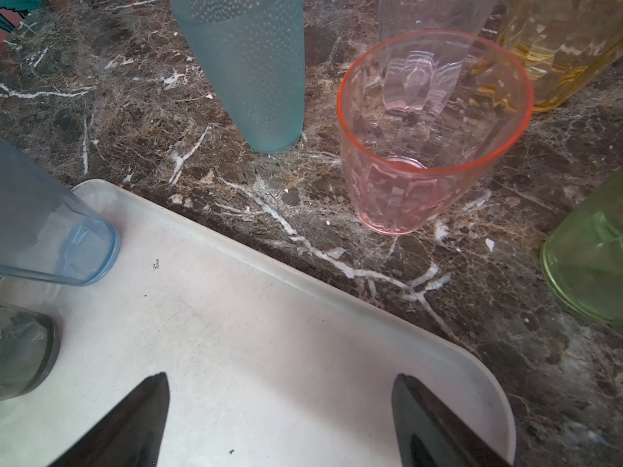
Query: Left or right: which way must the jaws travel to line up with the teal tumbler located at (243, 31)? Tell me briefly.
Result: Left, I think.
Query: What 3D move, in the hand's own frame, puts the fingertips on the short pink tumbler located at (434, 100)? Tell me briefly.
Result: Shift 9.8 centimetres right, 8.5 centimetres up and 11.6 centimetres forward.
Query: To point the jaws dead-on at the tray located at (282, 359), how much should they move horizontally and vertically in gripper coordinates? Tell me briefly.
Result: Go 0.5 centimetres right and 6.1 centimetres down.
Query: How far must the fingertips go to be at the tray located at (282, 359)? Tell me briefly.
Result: Looks like 8.9 centimetres.
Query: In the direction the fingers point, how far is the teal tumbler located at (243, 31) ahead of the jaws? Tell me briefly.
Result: 11.6 centimetres along the approach axis.
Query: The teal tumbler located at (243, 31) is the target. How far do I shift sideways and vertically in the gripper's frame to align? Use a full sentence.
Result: It's 1.6 centimetres left and 11.7 centimetres up in the gripper's frame.
